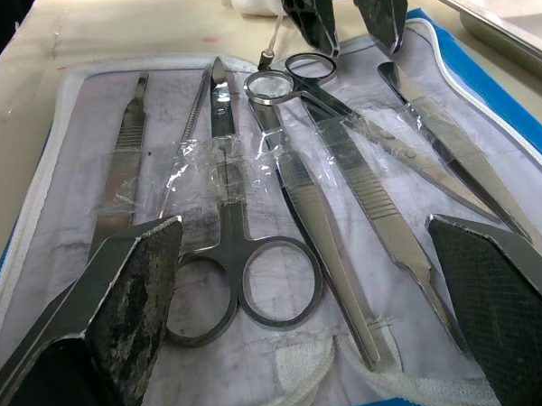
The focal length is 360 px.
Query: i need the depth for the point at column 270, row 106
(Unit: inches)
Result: 6.0 inches
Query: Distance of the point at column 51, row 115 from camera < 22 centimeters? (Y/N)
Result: Y
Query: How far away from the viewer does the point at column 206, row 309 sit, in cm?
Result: 9.5 centimeters
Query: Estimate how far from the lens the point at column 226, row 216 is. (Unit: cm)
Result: 11.3 centimeters
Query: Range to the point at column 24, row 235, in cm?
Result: 10.4 centimeters
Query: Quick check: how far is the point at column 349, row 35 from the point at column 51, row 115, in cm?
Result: 16.8 centimeters
